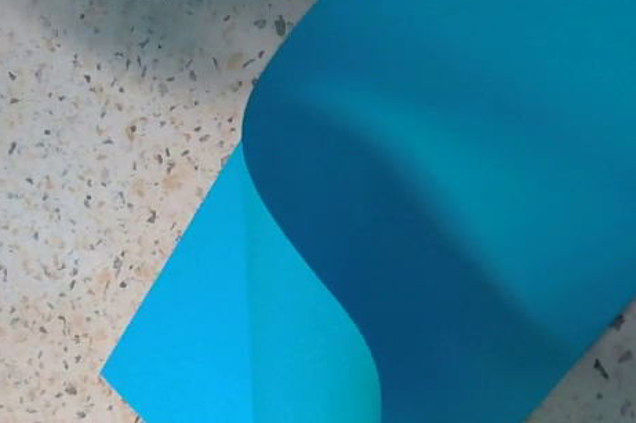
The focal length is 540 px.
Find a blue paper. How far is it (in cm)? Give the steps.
Pixel: (486, 141)
Opposite edges: (293, 30), (616, 313)
Size in the image = √((616 - 293)² + (313 - 30)²) = 429 px
Actual size ≈ 9.9 cm
Depth = focal length · actual size / size in the image = 540 · 9.9 / 429 = 12.5 cm
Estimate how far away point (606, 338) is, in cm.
11.0
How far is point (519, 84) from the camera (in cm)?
11.4
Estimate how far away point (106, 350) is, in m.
0.155
